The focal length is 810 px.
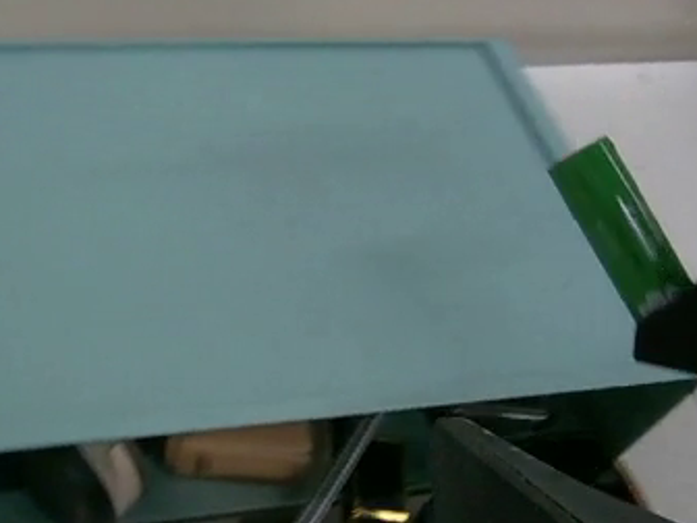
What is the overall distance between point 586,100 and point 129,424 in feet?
2.00

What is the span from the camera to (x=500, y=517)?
11.5 centimetres

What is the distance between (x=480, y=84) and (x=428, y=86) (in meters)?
0.03

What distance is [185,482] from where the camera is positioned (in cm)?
34.2

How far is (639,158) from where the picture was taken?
734 mm

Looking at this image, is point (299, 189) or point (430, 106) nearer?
point (299, 189)

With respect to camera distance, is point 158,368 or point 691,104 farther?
point 691,104

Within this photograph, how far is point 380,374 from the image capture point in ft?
1.04

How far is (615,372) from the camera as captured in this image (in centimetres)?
34.4

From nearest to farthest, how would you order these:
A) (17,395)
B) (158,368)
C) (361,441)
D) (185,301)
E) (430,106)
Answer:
(17,395), (158,368), (185,301), (361,441), (430,106)

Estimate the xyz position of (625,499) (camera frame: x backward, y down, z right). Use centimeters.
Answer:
(-37.0, 10.6, 12.2)

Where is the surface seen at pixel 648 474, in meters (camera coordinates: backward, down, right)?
(-0.373, 0.095, 0.132)

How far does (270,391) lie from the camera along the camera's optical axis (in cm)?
29.9

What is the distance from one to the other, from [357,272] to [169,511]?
130 mm

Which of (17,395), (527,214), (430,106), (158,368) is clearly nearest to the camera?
(17,395)

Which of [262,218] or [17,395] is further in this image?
[262,218]

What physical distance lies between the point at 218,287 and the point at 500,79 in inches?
8.66

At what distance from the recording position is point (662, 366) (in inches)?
9.26

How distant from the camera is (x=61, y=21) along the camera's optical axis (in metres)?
0.63

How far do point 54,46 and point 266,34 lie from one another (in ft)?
1.06

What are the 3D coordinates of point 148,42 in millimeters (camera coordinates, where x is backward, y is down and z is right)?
(-423, -113, -104)

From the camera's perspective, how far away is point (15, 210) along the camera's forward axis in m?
0.33

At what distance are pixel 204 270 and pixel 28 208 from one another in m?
0.08
